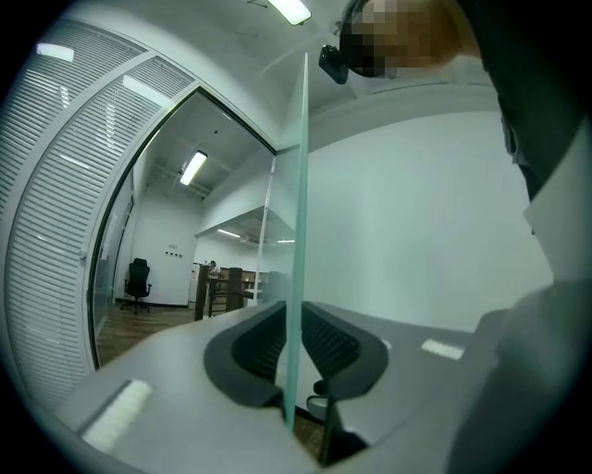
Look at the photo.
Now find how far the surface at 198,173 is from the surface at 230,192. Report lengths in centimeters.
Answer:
115.3 centimeters
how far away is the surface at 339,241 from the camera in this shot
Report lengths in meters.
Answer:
0.844 meters
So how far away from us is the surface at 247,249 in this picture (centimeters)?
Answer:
435.3 centimeters
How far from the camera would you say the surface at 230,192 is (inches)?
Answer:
95.6 inches
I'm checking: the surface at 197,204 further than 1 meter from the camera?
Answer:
yep
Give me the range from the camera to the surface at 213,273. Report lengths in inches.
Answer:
129.5 inches
